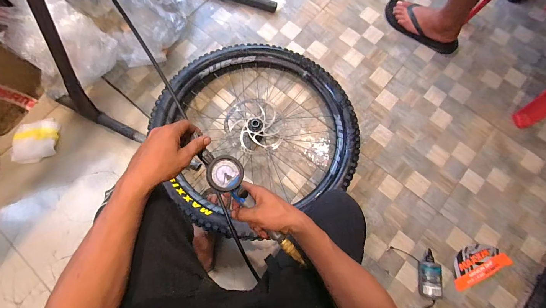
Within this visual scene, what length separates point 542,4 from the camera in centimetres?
103.4

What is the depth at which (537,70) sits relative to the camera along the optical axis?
99.2 centimetres

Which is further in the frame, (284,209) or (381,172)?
(381,172)

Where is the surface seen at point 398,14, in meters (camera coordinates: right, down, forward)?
(0.498, -0.553, 1.023)

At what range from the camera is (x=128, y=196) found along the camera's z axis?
1.160 ft

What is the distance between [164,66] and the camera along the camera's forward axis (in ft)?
3.24

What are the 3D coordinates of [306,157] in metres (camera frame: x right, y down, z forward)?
(0.120, 0.012, 0.911)

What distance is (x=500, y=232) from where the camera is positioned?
851 mm

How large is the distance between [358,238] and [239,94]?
0.63m

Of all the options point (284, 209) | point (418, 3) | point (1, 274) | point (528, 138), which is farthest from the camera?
point (418, 3)

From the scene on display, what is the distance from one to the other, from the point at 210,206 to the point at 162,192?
34.8cm

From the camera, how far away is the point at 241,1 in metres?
1.07

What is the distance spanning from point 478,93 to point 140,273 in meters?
1.18

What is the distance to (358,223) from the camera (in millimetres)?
631

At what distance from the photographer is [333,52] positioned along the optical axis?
1.02 meters

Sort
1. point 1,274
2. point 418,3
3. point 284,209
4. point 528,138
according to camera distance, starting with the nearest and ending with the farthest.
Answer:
point 284,209 → point 1,274 → point 528,138 → point 418,3

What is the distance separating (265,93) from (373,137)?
423mm

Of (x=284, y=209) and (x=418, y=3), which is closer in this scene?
(x=284, y=209)

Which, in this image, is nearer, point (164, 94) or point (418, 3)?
point (164, 94)

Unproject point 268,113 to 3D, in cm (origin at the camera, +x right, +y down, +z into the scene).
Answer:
(-1.7, -14.6, 92.5)

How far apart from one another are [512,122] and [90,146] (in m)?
1.56

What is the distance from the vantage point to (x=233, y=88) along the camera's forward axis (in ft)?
3.14

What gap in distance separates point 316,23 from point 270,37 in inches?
7.90
